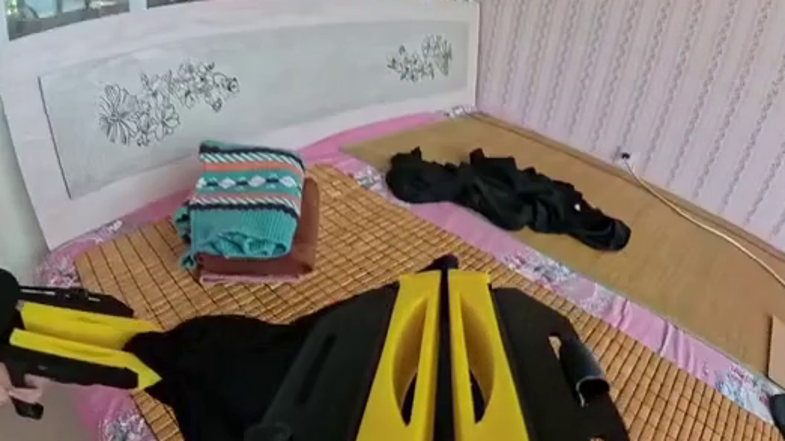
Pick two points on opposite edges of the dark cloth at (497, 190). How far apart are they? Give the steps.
Physical size ≈ 74.5 cm
Opposite edges: (392, 161), (628, 226)
Size in the image = sqrt((628 - 392)^2 + (226 - 161)^2) = 245 px
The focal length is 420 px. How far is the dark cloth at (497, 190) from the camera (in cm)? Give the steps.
Depth = focal length * physical size / size in the image = 420 * 74.5 / 245 = 127.7 cm
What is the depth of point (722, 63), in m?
1.247
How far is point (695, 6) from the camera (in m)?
1.208
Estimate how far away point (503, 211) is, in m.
1.172
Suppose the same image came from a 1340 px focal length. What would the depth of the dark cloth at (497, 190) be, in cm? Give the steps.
Depth = focal length * physical size / size in the image = 1340 * 74.5 / 245 = 407.5 cm
